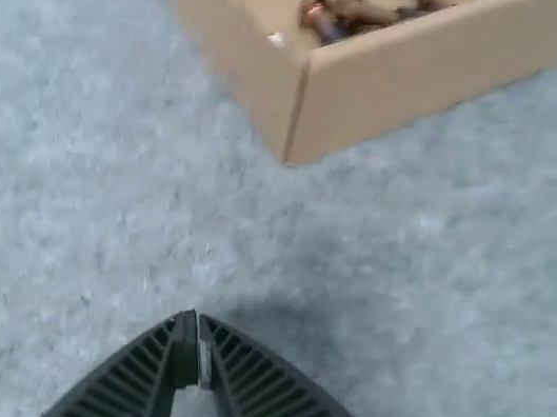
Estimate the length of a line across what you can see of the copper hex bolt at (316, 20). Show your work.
Physical span ~ 1.8 cm
Edges: (305, 27), (333, 12)
Span in pixels = sqrt((333 - 305)**2 + (27 - 12)**2) = 32 px
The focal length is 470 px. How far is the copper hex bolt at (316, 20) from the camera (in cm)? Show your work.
Depth = focal length * physical span / span in pixels = 470 * 1.8 / 32 = 26.4 cm
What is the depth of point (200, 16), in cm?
25.9
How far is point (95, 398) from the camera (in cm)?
9.6
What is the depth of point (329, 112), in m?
0.211
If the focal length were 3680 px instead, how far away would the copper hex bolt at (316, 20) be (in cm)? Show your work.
Depth = focal length * physical span / span in pixels = 3680 * 1.8 / 32 = 207.0 cm
